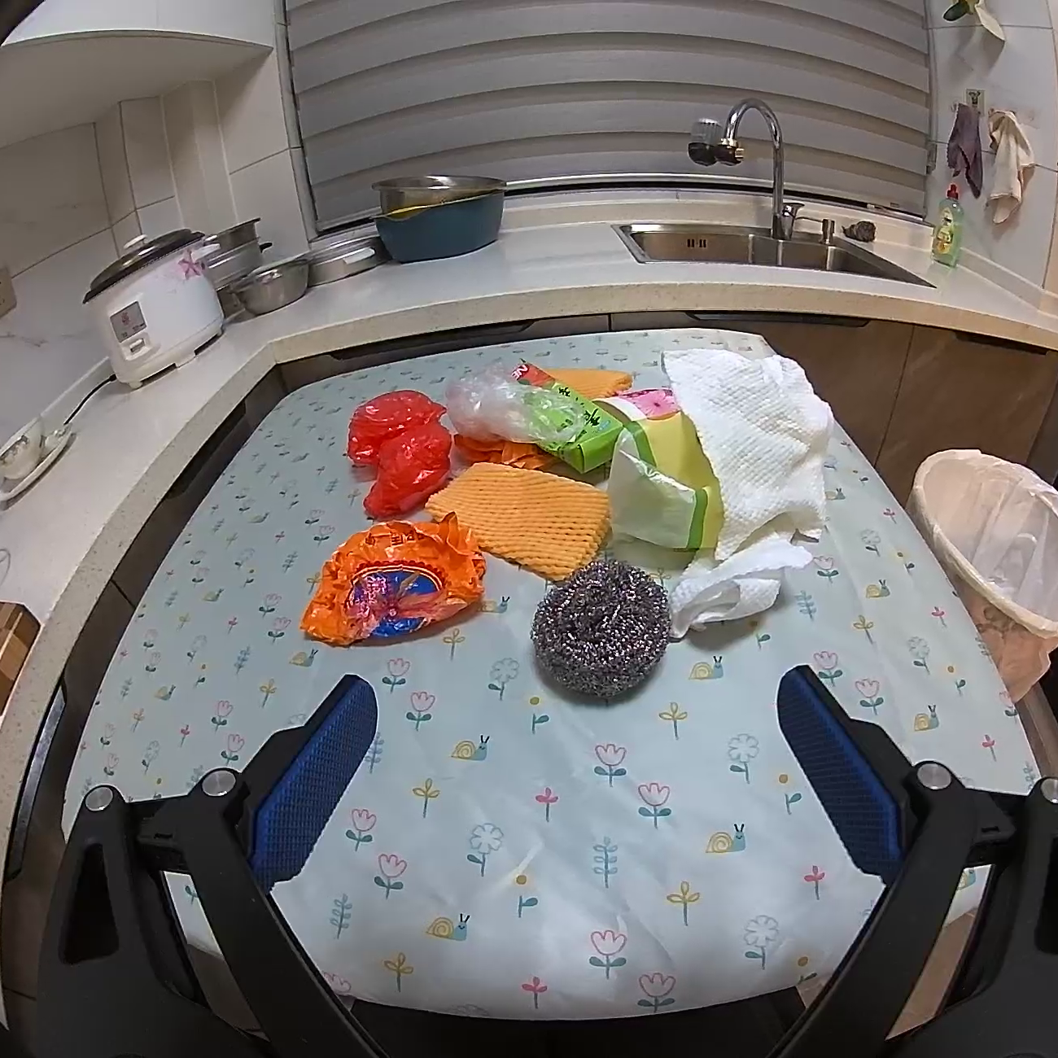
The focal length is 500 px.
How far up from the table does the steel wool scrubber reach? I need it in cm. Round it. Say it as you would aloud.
Four centimetres.
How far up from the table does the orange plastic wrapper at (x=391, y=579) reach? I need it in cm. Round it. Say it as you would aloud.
Three centimetres.
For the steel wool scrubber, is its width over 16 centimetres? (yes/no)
No.
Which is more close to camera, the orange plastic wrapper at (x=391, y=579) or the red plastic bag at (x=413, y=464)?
The orange plastic wrapper.
